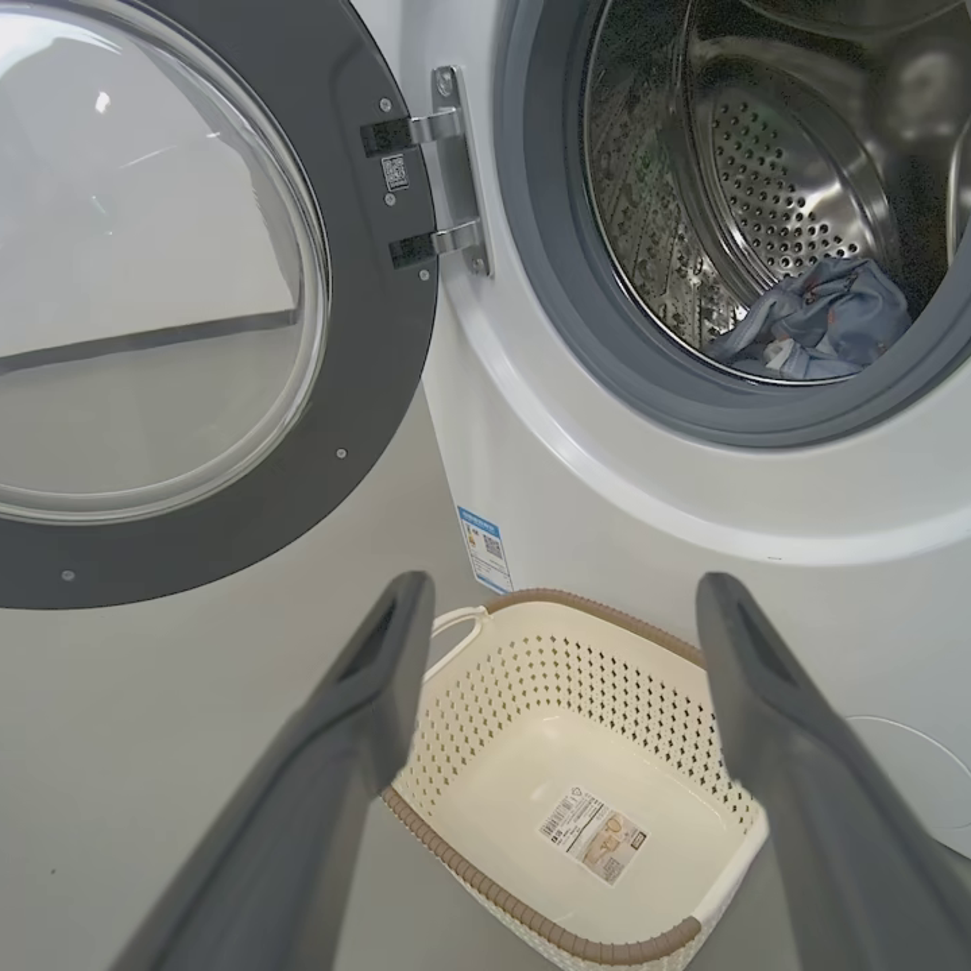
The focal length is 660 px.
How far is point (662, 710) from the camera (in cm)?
52.3
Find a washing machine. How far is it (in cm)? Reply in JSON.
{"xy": [108, 238], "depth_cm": 34.8}
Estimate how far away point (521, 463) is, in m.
0.563
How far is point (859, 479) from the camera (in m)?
0.371
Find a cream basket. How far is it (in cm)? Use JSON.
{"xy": [564, 737], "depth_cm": 58.0}
